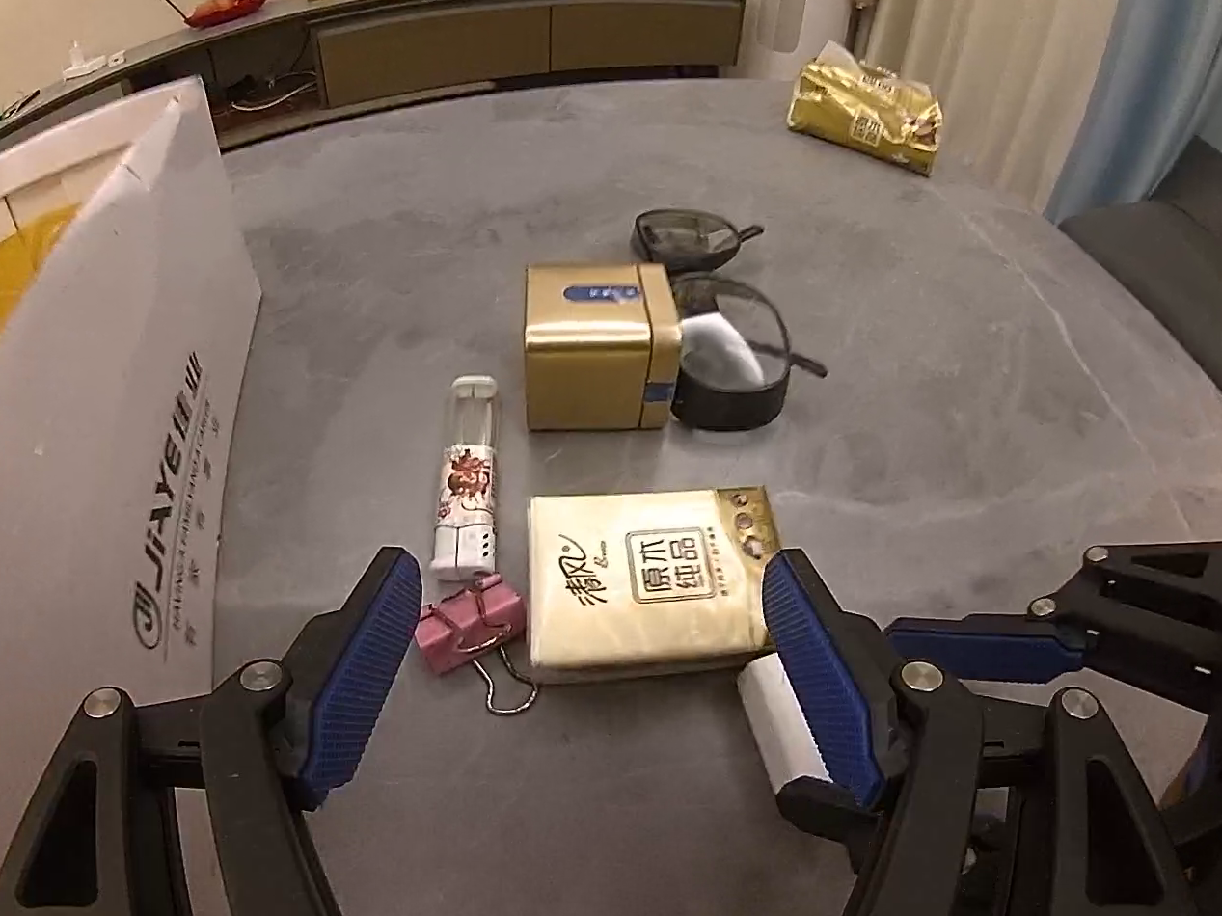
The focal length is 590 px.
The distance from the camera to the box near [604, 336] is 190 mm.
To fit around the box near [604, 336], the fingers should spread 50 mm.
